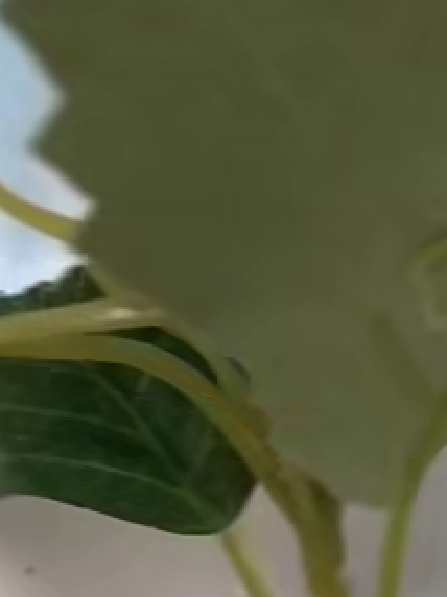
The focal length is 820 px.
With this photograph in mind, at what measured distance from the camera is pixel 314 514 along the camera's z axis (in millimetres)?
121

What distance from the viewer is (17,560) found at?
5.72 inches

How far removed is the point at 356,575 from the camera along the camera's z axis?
127 millimetres

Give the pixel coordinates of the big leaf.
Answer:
(443, 26)

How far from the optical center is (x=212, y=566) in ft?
0.445

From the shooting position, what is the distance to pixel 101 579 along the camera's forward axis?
141mm

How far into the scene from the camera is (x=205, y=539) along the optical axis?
13.6 cm

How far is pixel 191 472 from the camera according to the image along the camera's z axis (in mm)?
122

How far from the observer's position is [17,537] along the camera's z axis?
146 millimetres
